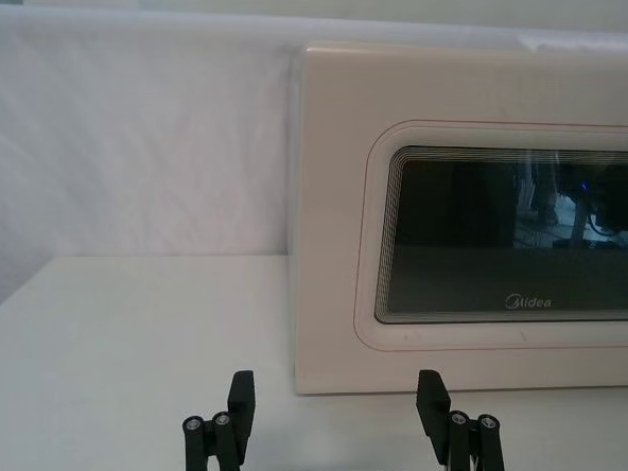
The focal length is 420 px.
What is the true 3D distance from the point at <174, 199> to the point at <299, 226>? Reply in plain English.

Looks like 330 mm.

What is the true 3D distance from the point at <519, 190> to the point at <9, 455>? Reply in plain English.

Looks like 386 mm.

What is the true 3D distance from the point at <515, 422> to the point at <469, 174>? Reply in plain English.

Looks like 194 mm.

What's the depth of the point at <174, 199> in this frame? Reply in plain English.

The camera is 539 mm from the point at <174, 199>.

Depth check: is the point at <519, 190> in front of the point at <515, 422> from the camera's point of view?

Yes

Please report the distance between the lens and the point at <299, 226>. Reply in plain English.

Somewhere near 258 mm.

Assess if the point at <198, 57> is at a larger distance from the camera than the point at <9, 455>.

Yes

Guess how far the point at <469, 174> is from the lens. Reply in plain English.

Around 258 mm.

